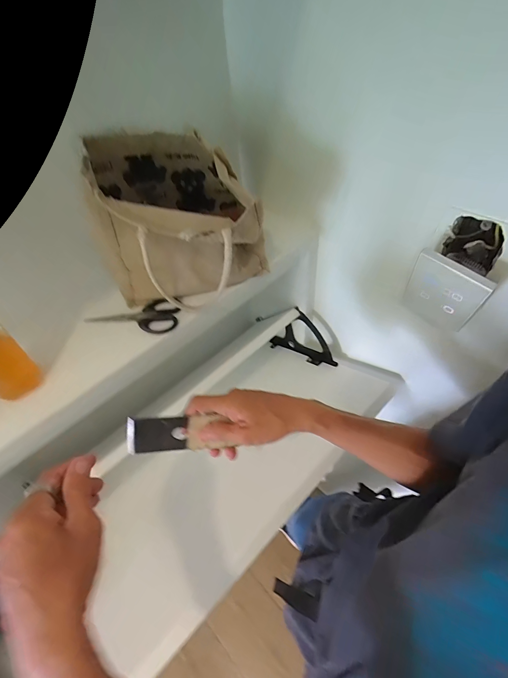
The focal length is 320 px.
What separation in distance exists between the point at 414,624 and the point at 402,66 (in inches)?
14.99

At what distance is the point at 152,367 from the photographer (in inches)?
17.60

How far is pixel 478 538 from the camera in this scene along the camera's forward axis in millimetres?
194

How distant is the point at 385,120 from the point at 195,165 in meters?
0.25

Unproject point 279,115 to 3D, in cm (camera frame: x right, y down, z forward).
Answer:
(3.4, -29.9, 43.4)

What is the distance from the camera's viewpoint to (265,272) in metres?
0.47

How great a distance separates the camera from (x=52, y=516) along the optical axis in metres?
0.25

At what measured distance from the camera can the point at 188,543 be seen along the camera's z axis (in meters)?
0.47

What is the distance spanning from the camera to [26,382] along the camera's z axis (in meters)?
0.36

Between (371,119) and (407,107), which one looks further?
(371,119)

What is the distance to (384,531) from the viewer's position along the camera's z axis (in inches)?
12.88

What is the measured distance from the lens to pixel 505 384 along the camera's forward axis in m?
0.23

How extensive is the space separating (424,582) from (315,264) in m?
0.44

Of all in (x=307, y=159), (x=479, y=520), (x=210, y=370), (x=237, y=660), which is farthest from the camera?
(x=237, y=660)

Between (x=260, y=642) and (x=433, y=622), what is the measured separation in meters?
1.14

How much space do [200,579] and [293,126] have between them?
0.61 m

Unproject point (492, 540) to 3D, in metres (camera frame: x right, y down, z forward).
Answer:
(0.136, 0.115, 0.185)

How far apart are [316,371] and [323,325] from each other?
9.8 cm

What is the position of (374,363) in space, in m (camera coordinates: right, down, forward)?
(0.229, 0.046, 0.620)

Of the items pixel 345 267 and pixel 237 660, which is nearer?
pixel 345 267

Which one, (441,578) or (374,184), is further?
(374,184)

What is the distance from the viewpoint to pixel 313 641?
0.38 m

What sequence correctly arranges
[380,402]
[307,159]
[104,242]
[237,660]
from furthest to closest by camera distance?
[237,660]
[380,402]
[307,159]
[104,242]
